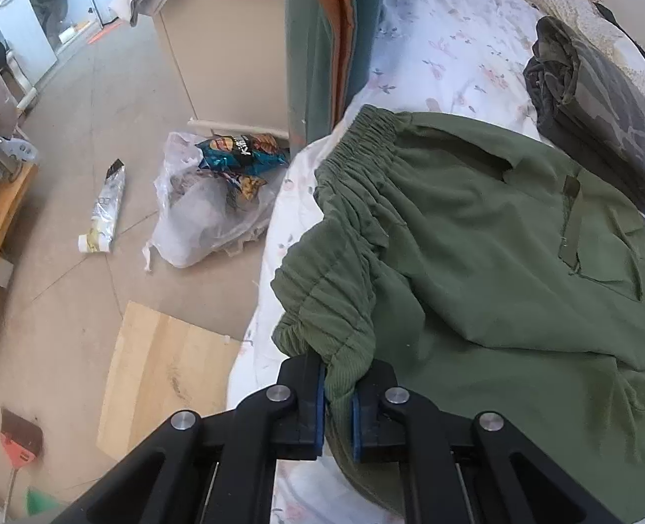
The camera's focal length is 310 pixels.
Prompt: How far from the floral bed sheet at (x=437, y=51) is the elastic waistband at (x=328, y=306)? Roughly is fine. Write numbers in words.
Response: Sixteen inches

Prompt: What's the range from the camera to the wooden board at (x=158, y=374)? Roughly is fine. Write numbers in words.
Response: Twenty inches

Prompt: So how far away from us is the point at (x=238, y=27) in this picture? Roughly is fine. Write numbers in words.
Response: Sixteen inches

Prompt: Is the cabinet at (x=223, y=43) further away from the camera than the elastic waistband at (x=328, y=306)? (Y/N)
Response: Y

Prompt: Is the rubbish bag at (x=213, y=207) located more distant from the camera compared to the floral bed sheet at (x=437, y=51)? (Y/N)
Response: Y

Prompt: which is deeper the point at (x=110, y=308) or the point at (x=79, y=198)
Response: The point at (x=79, y=198)

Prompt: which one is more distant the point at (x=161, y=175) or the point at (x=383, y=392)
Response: The point at (x=161, y=175)

